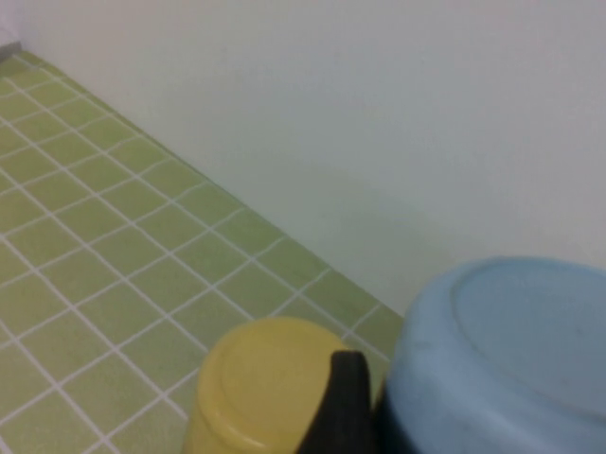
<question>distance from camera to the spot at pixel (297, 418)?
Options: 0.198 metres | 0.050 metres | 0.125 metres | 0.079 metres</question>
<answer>0.198 metres</answer>
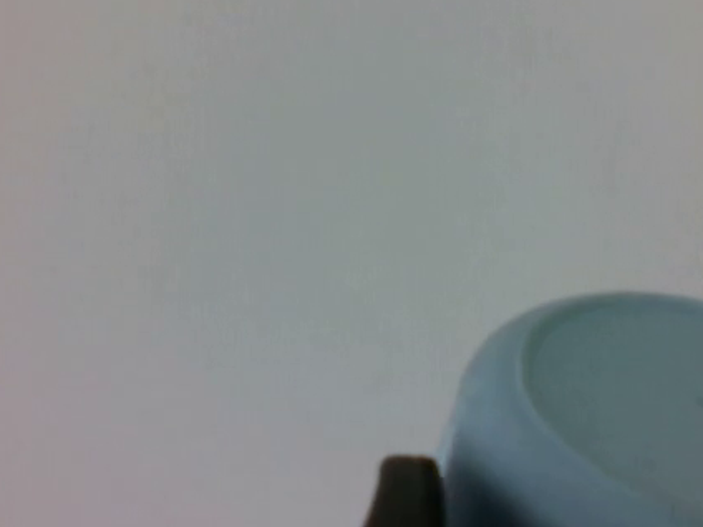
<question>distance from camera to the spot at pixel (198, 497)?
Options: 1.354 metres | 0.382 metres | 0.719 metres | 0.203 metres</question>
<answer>0.382 metres</answer>
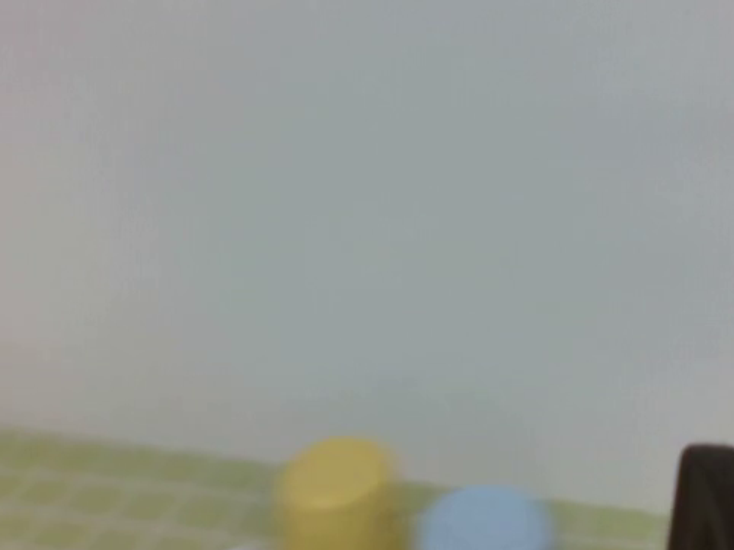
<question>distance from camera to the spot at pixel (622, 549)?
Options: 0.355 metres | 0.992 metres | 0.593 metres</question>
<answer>0.593 metres</answer>
